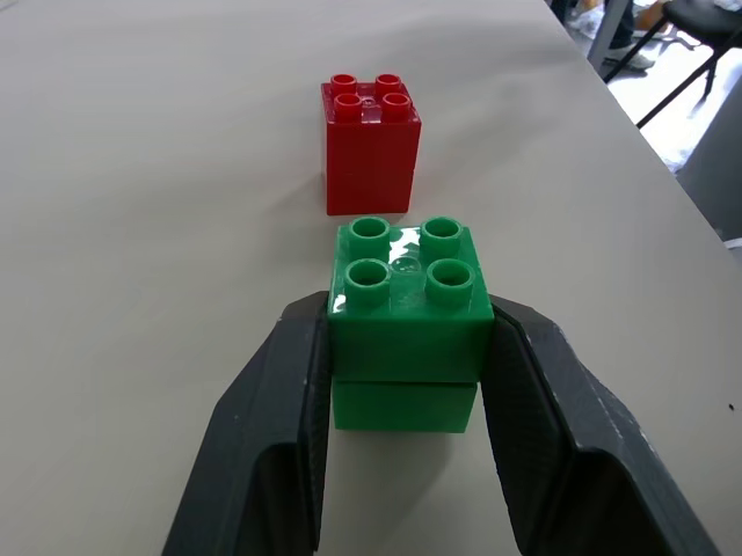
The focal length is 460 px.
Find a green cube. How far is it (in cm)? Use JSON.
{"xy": [406, 312], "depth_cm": 8.6}
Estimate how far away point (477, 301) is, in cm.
8.8
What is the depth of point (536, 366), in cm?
7.0
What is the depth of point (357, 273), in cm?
9.1
